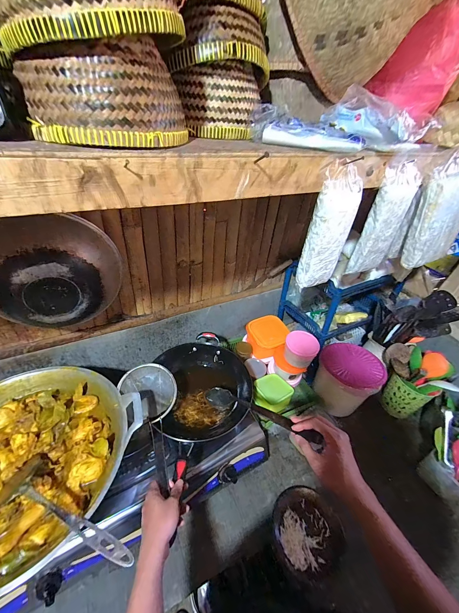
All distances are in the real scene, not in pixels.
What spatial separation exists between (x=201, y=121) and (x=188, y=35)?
94 millimetres

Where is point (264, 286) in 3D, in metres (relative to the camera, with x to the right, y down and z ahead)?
(0.140, -0.079, 1.000)

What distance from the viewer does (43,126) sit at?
0.867 ft

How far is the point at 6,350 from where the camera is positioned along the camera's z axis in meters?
0.667

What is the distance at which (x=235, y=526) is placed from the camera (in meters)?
0.660

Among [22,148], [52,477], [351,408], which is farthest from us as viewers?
[351,408]

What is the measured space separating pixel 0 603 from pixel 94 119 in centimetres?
86.7

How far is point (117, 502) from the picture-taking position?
0.602 m

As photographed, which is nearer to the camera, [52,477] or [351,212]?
[351,212]

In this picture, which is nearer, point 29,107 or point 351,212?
point 29,107

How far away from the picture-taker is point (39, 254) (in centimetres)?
47.1

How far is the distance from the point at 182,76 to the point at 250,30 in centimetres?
11.2

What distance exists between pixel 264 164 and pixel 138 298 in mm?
556

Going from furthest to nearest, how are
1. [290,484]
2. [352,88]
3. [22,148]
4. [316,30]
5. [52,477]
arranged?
1. [290,484]
2. [52,477]
3. [352,88]
4. [316,30]
5. [22,148]

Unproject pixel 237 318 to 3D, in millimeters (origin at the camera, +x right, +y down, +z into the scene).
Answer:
(32, 52, 1049)

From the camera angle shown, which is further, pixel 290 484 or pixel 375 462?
pixel 375 462

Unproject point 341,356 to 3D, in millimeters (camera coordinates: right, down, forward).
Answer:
(395, 176, 885)

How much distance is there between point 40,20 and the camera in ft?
0.721

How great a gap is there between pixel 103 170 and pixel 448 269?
1132 mm

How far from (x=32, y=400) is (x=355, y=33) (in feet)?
3.237

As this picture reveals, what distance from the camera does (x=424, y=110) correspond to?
21.24 inches

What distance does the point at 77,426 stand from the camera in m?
0.612

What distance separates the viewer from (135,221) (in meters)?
0.631
